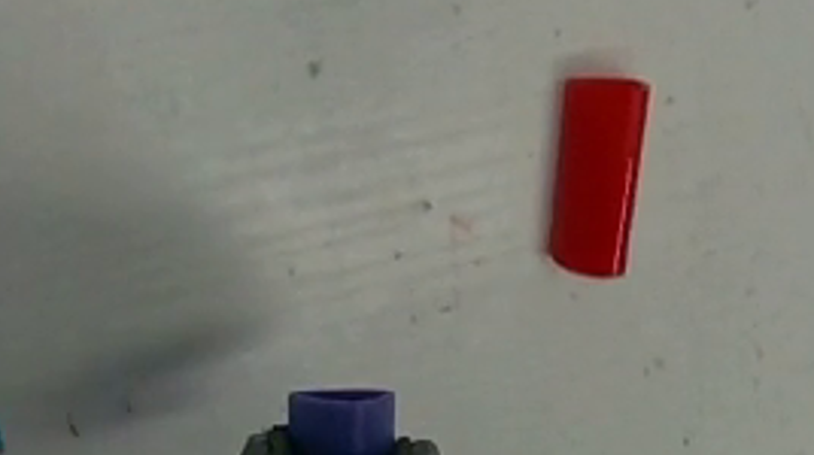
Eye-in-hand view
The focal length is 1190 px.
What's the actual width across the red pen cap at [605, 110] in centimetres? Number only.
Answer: 1.2
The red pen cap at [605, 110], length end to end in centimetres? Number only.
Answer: 3.1
